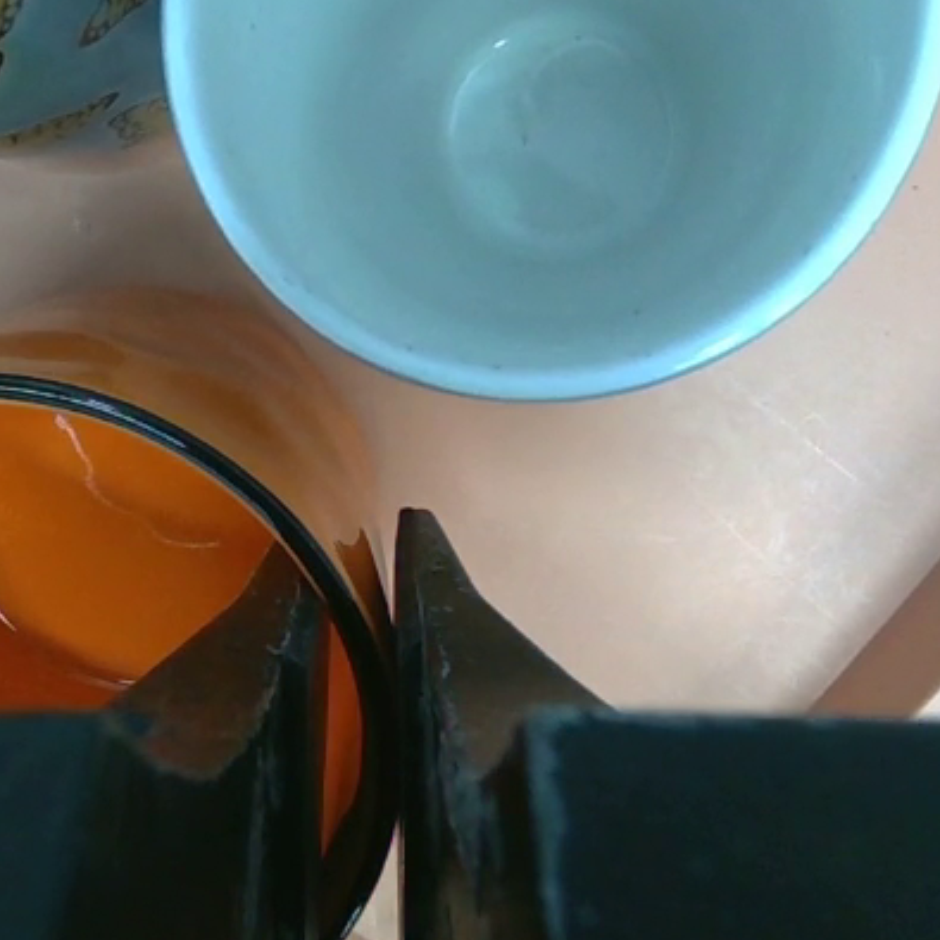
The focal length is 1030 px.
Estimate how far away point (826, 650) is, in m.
0.18
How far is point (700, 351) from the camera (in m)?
0.09
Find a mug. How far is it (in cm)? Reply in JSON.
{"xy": [555, 163], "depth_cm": 17.4}
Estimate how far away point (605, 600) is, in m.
0.19
